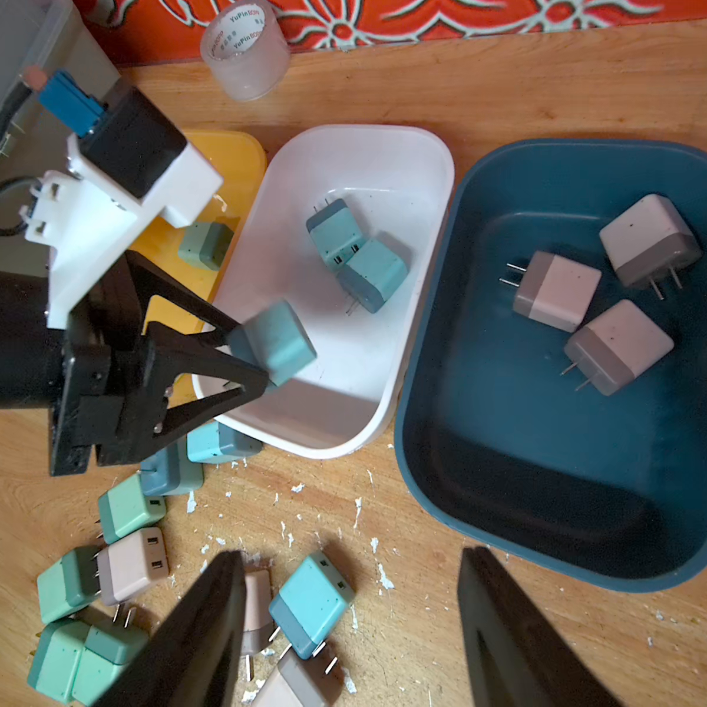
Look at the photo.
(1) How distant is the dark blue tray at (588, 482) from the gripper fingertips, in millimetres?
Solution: 228 mm
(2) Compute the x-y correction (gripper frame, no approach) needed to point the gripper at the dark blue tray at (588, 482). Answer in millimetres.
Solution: 154 mm right and 103 mm down
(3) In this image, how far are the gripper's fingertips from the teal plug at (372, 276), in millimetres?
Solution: 252 mm
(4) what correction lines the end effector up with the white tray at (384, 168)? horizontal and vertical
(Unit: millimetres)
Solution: 27 mm right and 61 mm up
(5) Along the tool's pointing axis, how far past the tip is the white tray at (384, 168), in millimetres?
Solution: 326 mm
